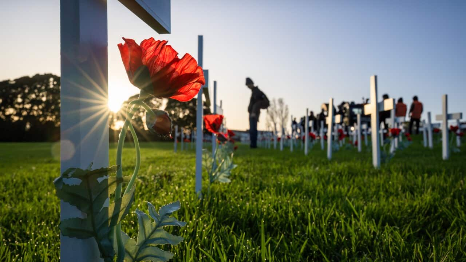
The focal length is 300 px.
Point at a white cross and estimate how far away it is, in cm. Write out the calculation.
Location: (375, 119)
Edges: (376, 75), (376, 167)
Span in the image = 167 - 75 = 92 px
True span ≈ 83.3 cm
Depth = focal length × true span / span in the image = 300 × 83.3 / 92 = 271.6 cm
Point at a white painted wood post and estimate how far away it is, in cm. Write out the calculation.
Location: (199, 124)
Edges: (199, 195), (200, 35)
Span in the image = √((200 - 199)² + (195 - 35)²) = 160 px
True span ≈ 83.1 cm
Depth = focal length × true span / span in the image = 300 × 83.1 / 160 = 155.8 cm
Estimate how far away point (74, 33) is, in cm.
68.4
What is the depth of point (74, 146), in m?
0.689
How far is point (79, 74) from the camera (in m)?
0.687
